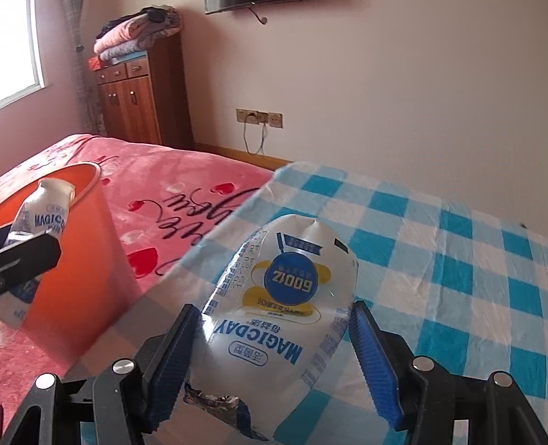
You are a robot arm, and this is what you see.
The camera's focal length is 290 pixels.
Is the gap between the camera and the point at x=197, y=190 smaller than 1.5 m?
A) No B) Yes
B)
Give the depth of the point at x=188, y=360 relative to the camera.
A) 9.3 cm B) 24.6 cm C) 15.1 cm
A)
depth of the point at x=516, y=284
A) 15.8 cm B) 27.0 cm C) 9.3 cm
B)
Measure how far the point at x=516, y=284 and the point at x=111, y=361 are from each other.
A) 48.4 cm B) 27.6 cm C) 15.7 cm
A)
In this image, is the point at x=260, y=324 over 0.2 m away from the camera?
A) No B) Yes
A)
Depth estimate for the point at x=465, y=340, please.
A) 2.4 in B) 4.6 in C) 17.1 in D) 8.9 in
D)
